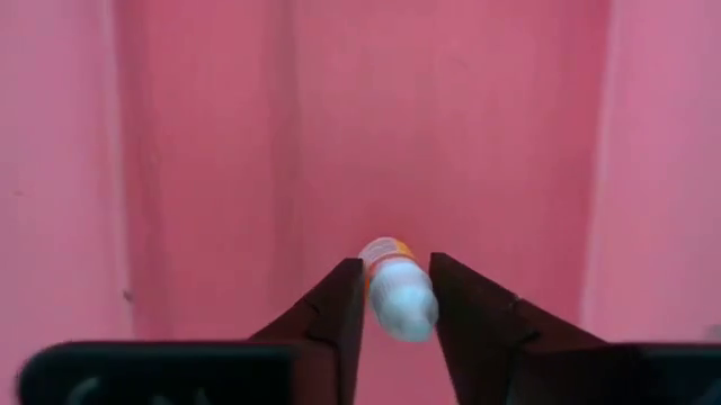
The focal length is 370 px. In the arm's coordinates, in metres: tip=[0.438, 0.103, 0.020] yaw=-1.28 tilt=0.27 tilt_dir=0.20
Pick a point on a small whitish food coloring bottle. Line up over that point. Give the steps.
Small whitish food coloring bottle: at (397, 286)
Going straight down, the gripper lands at: (394, 265)
Offset right in the picture ≈ -0.002 m
Offset up in the picture ≈ 0.000 m
Picture right, in the arm's axes = (cos(yaw), sin(yaw)) = (cos(-1.28), sin(-1.28)) = (0.287, -0.958)
Picture up, in the arm's axes = (-sin(yaw), cos(yaw)) = (0.958, 0.287)
Move = offset right · picture right + offset up · picture up = -0.002 · (0.287, -0.958) + 0.000 · (0.958, 0.287) = (-0.001, 0.002) m
Goal = tip + move = (0.438, 0.103) + (-0.001, 0.002) = (0.437, 0.105) m
Distance to move = √((-0.001)² + 0.002²) = 0.002 m
Already lined up (within 0.02 m)? 0.002 < 0.02, so yes
